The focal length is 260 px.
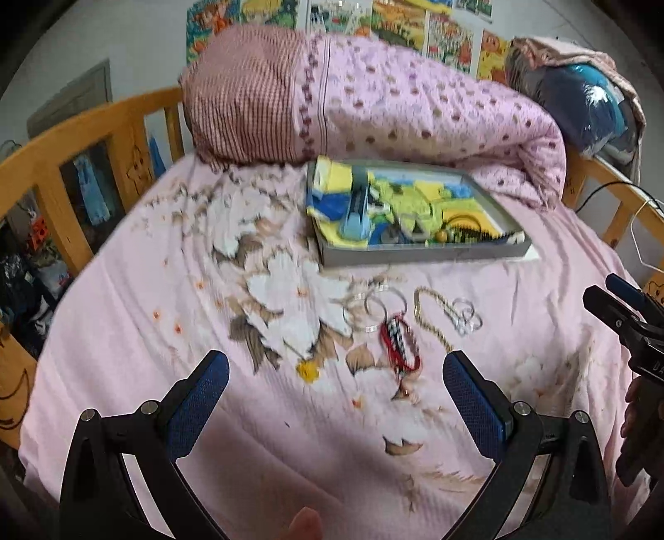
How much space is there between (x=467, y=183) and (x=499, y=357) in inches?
16.15

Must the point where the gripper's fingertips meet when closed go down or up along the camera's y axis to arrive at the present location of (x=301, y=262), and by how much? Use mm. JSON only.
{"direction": "up", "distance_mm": 55}

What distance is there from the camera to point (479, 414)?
6.9 centimetres

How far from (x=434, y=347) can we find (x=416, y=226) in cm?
16.7

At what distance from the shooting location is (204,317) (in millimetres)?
224

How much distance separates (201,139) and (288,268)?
39.5 cm

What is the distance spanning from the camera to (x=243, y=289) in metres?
0.255

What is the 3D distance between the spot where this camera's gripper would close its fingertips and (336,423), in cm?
8.3

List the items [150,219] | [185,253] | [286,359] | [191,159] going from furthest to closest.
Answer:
[191,159]
[150,219]
[185,253]
[286,359]

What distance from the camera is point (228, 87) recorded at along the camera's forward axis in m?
0.365

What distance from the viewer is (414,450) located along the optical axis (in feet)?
0.509

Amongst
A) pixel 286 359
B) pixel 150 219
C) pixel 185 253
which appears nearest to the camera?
pixel 286 359

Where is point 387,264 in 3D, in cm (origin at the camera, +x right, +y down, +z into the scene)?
(6.7, -1.9, 30.8)

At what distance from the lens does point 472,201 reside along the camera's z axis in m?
0.454

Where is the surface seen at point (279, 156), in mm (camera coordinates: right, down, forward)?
(-111, -256, 479)

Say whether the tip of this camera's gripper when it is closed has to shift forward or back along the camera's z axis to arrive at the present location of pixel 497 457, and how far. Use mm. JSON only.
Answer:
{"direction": "back", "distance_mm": 79}

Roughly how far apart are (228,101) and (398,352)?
1.671 ft

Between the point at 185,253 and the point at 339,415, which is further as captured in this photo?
the point at 185,253

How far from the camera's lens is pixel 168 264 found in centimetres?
25.7

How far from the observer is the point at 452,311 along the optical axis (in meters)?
0.261

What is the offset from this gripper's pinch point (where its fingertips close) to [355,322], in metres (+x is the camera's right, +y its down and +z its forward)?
(0.021, 0.006, 0.115)

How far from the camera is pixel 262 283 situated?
269 millimetres

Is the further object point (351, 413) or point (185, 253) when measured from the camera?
point (185, 253)

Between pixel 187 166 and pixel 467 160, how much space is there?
0.638 meters

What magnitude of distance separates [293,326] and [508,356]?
0.231m

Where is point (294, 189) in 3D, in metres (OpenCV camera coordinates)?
(-0.068, -0.161, 0.429)

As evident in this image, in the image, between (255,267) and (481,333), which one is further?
(255,267)
